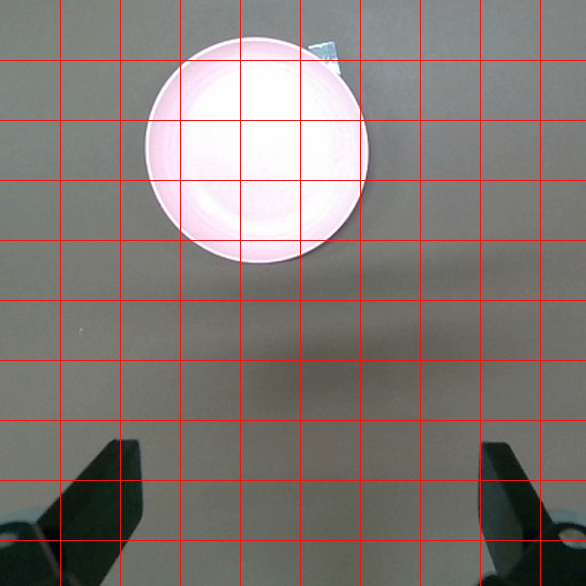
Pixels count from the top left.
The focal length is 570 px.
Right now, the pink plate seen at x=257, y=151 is 39.2 centimeters from the gripper tips.
